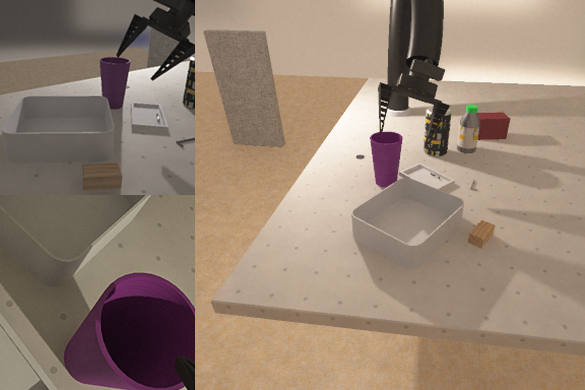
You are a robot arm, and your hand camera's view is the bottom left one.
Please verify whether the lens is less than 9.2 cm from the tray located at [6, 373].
no
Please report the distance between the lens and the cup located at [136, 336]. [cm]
~21.1 cm
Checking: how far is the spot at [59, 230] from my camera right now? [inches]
~11.2 in
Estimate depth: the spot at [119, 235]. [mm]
~318 mm
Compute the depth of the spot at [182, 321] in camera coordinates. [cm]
~16.9 cm
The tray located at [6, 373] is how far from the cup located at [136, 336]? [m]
~0.116 m
